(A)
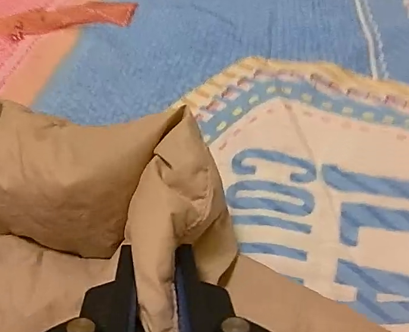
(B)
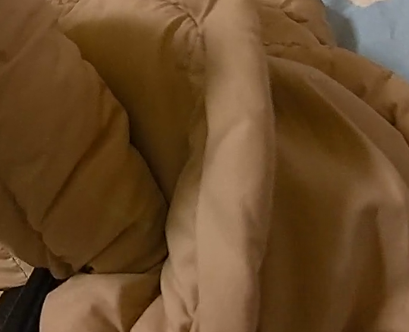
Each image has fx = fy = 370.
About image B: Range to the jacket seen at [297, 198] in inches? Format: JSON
{"answer_in": 2.7}
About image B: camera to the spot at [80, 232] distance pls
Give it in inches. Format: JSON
{"answer_in": 3.2}
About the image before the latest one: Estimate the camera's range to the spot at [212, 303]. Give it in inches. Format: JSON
{"answer_in": 3.6}
